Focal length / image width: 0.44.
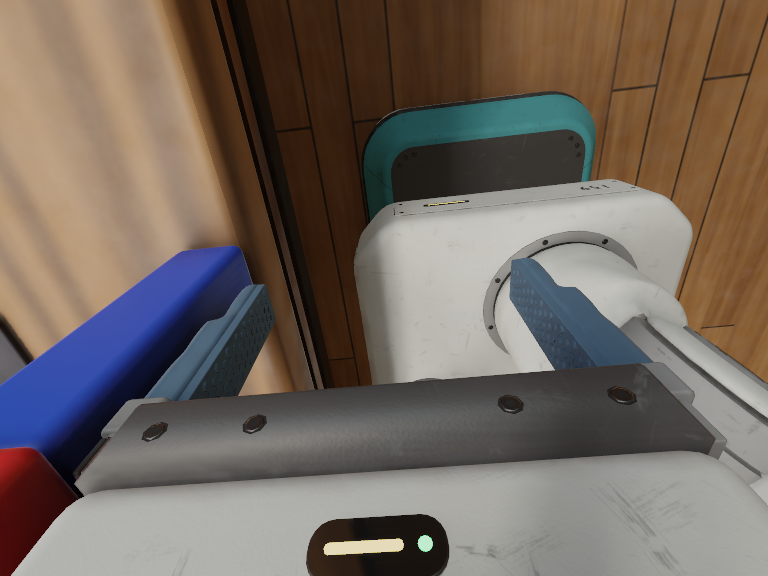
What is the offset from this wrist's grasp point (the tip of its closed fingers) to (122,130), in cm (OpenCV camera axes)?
(-12.4, -7.5, 0.1)

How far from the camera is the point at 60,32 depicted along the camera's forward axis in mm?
148

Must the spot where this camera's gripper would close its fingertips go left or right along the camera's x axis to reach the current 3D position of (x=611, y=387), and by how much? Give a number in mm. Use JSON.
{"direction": "right", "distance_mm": 42}

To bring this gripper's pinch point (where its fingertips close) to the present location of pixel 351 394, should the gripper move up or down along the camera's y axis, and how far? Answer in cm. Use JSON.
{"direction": "down", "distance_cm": 2.1}

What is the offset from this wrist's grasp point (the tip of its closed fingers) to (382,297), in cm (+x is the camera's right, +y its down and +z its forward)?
(-0.4, 0.9, 22.3)

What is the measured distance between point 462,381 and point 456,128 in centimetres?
62.8

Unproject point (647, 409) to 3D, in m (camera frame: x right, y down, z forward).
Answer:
(0.047, 0.022, 0.064)

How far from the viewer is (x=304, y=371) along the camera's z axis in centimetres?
27.2

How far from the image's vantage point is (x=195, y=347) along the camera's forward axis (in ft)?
0.397

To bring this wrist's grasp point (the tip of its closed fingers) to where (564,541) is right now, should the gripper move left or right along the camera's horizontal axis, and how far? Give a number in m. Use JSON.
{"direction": "right", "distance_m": 0.021}

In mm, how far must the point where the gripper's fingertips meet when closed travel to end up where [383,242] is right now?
199

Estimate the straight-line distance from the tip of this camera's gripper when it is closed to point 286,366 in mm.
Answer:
112

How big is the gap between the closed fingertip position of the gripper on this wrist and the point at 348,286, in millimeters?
891

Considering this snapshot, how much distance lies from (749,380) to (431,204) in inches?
11.03

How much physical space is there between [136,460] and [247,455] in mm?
21

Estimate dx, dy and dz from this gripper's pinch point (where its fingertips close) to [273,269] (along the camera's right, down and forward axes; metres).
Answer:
(-0.073, -0.013, 0.063)

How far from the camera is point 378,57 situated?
78.3 cm

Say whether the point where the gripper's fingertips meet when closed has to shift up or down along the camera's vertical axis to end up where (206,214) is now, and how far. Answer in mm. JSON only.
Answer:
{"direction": "up", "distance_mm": 39}

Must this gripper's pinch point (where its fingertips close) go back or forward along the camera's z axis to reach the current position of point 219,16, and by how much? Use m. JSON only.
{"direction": "forward", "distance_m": 0.022}

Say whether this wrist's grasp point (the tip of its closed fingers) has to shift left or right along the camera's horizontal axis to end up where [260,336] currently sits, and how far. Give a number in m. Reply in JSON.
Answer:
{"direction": "left", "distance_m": 0.054}
